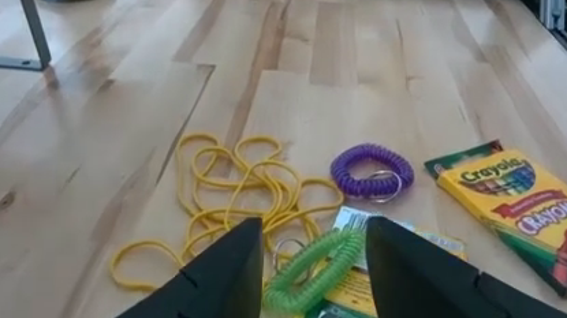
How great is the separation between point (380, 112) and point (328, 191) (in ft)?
0.36

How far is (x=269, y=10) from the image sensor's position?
53.9cm

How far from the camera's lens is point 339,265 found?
0.21 m

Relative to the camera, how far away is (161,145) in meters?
0.31

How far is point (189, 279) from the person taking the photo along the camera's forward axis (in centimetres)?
7.1

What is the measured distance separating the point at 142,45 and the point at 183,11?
10.3cm

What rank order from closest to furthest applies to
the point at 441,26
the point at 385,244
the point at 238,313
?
the point at 238,313 < the point at 385,244 < the point at 441,26

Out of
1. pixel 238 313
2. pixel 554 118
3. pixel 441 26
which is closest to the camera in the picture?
pixel 238 313

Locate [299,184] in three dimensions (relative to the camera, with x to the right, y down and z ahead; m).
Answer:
(0.010, 0.016, 0.282)

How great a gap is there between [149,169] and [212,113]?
78mm

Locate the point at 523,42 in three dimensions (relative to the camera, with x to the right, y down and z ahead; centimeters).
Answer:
(26.8, -13.0, 49.4)

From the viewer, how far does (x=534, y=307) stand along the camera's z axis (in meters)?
0.06

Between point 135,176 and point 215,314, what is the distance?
243 millimetres

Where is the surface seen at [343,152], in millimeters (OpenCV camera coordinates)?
(43, -5, 319)

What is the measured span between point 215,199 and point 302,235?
6.0 centimetres

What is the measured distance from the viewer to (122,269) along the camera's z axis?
0.23 metres

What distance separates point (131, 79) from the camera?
38.8 cm

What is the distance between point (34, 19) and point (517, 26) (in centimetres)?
52.3

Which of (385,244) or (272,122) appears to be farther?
(272,122)

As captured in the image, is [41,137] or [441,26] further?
[441,26]

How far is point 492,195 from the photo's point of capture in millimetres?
273

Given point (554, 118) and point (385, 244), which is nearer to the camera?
point (385, 244)

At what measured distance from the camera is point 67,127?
1.071ft
